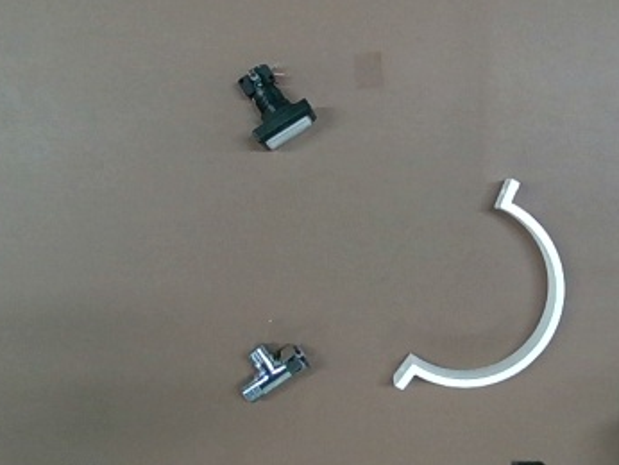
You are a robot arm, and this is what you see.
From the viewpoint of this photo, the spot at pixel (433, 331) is 58 cm away.
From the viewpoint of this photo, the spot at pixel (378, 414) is 59 cm away.
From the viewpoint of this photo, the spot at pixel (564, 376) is 57 cm away.
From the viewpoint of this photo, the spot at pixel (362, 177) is 57 cm away.
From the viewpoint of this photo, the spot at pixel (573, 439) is 58 cm away.
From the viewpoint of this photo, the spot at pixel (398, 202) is 57 cm away.
